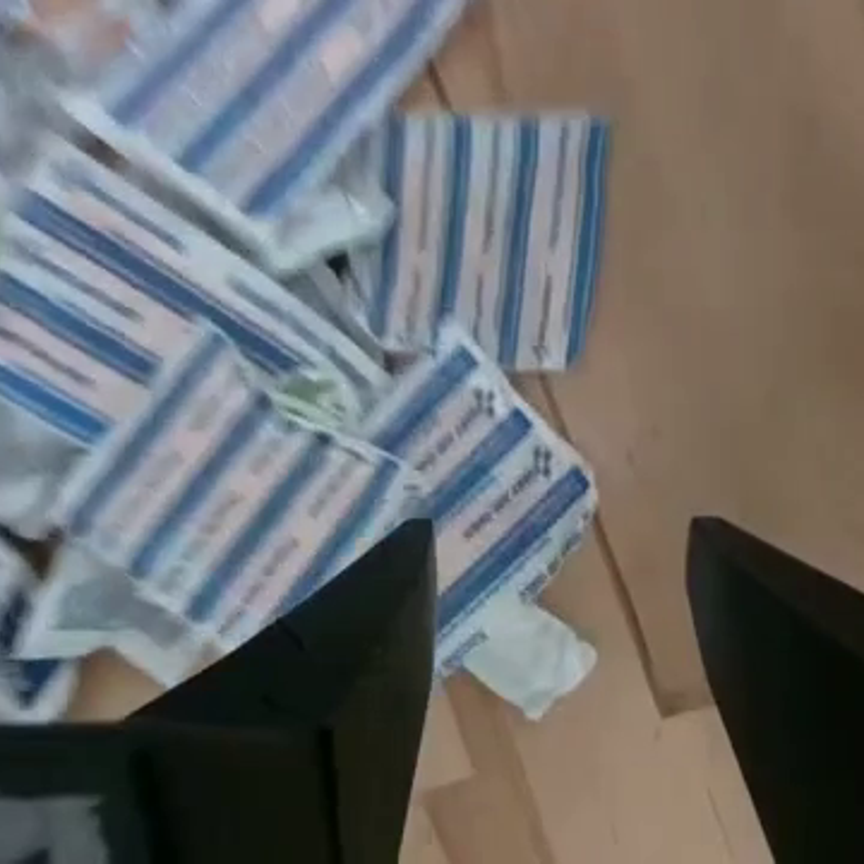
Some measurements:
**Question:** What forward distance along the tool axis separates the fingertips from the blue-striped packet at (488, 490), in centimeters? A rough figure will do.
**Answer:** The blue-striped packet at (488, 490): 6 centimeters.

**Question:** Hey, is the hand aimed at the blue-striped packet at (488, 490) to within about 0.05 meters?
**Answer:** yes

